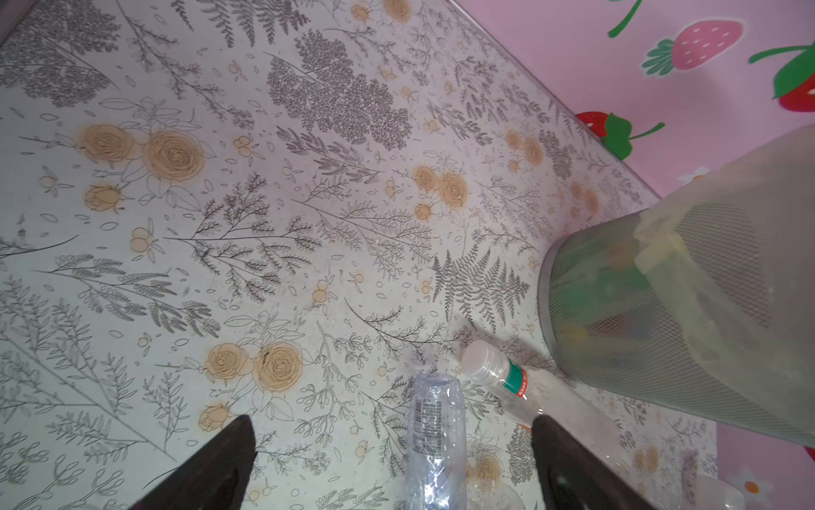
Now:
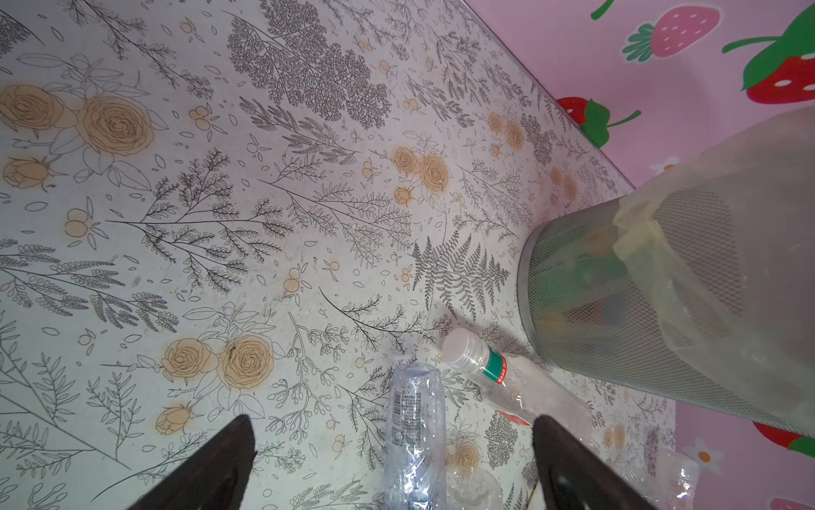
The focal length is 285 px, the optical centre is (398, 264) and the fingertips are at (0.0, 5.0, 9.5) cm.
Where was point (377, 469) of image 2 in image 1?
[398, 477]
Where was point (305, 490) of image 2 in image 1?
[330, 492]
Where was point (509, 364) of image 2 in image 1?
[530, 377]
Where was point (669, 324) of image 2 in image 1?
[695, 338]
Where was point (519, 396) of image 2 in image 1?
[541, 410]
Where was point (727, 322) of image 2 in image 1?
[756, 336]
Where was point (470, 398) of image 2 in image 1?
[490, 410]
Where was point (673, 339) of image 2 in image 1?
[700, 353]
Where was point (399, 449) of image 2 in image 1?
[420, 457]
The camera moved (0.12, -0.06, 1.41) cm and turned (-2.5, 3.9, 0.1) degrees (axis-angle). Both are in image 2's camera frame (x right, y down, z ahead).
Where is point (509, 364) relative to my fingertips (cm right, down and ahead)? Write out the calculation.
Match in image 1: (530, 377)
Lens distortion: small
With the camera's turn undone = (530, 377) rotated by (2.5, -3.9, -0.1) degrees = (505, 360)
Parallax in x = 505 - 509 = -4 px, too small to triangulate
Estimated depth: about 30.1 cm
Right of the camera: about 11.7 cm
Down from the camera: about 9.9 cm
Offset = (right, down, depth) - fingertips = (11.7, 9.9, 30.1) - (0.0, 5.0, 9.5) = (11.7, 4.9, 20.6) cm
Would closing now pinch that exact spot? no
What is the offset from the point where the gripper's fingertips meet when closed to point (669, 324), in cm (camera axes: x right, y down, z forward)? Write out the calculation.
Match in image 1: (695, 338)
Lens distortion: small
With the camera's turn undone = (695, 338) rotated by (2.5, -3.9, -0.1) degrees = (655, 320)
Parallax in x = 655 - 669 = -14 px
Pixels from centre = 655 - 398 = 257 px
Depth = (focal length * move right - pixels from centre * move ahead) / parallax = (285 * 0.12 - 257 * 1.41) / (-14) = (34.2 - 362.37) / (-14) = -328.17 / (-14) = 23.4 cm
Right of the camera: about 22.3 cm
Down from the camera: about 4.6 cm
Offset = (right, down, depth) - fingertips = (22.3, 4.6, 23.4) - (0.0, 5.0, 9.5) = (22.3, -0.4, 13.9) cm
Would closing now pinch that exact spot? no
